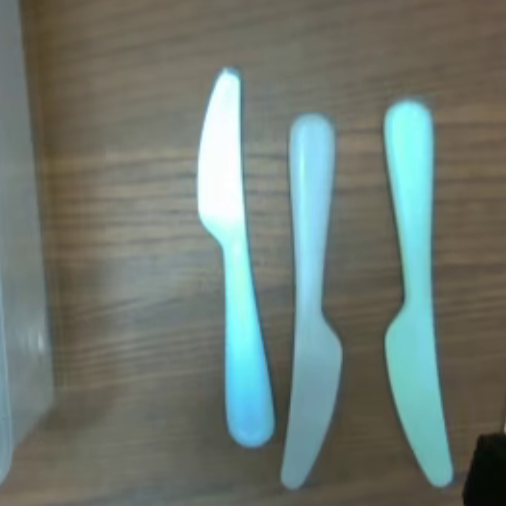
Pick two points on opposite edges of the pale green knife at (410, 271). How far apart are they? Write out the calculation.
Actual size ≈ 17.1 cm
Endpoints: (400, 103), (423, 472)
Size in the image = √((423 − 400)² + (472 − 103)²) = 370 px
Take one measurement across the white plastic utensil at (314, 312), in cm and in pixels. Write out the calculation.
Actual size ≈ 16.7 cm
Endpoints: (310, 471), (320, 117)
Size in the image = √((320 − 310)² + (471 − 117)²) = 354 px
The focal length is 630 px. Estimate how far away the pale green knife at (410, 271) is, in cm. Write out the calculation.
Depth = focal length × actual size / size in the image = 630 × 17.1 / 370 = 29.1 cm
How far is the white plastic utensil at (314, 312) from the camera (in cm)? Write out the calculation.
Depth = focal length × actual size / size in the image = 630 × 16.7 / 354 = 29.7 cm
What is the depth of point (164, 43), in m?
0.311
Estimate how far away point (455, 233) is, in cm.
28.9
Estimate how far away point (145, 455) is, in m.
0.301
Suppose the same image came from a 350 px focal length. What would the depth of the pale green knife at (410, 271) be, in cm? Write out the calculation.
Depth = focal length × actual size / size in the image = 350 × 17.1 / 370 = 16.2 cm
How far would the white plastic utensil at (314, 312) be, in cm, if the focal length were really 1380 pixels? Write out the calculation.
Depth = focal length × actual size / size in the image = 1380 × 16.7 / 354 = 65.1 cm
